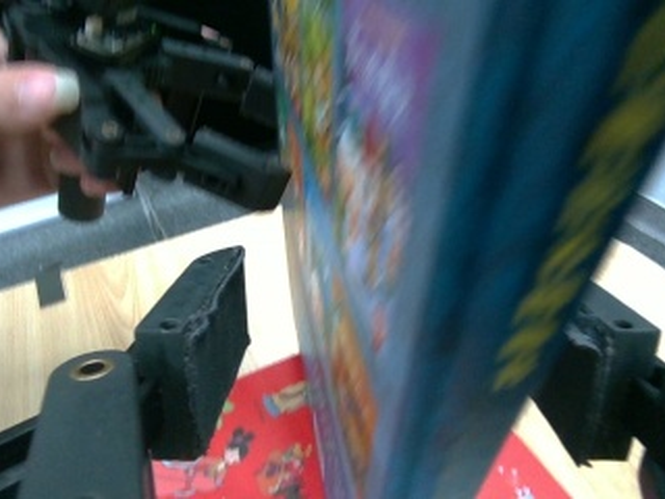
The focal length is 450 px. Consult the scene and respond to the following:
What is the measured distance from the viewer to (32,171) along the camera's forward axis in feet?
0.79

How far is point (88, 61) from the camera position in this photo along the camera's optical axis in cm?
17.9

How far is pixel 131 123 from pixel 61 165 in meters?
0.06

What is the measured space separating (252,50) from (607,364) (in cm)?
135.6

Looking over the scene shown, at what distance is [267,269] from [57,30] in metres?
0.28

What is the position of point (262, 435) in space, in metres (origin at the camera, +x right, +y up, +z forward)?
(-0.043, -0.115, 0.277)

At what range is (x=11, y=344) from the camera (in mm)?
364

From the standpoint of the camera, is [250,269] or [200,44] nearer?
[200,44]

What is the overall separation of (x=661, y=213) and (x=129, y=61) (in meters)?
1.62

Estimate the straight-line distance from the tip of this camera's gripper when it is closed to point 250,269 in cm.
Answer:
33.0

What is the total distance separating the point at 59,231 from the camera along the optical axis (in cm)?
146.0

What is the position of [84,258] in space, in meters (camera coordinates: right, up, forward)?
(-0.754, -0.029, 1.370)

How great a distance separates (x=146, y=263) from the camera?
436 mm

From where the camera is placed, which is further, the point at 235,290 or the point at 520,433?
the point at 520,433

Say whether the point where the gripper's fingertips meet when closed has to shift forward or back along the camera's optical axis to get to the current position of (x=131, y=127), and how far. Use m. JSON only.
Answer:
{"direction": "forward", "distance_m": 0.070}

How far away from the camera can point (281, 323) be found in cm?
38.2

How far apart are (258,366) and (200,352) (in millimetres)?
291

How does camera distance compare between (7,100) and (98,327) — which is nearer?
(7,100)

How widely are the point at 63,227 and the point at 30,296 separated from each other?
1.24 metres

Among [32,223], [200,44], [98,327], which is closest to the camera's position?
[200,44]

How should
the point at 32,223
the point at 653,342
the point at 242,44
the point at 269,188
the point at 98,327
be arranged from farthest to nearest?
1. the point at 32,223
2. the point at 242,44
3. the point at 98,327
4. the point at 269,188
5. the point at 653,342

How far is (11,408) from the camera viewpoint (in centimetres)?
32.3

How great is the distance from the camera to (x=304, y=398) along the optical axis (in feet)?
0.96

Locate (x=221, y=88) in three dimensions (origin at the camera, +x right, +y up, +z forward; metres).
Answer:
(-0.060, 0.087, 0.243)

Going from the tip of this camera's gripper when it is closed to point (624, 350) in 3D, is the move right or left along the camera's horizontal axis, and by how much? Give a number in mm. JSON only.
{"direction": "right", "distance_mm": 34}

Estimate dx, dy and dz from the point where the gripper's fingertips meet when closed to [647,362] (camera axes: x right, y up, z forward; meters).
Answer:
(0.038, -0.010, -0.045)

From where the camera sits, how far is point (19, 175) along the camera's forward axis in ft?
0.78
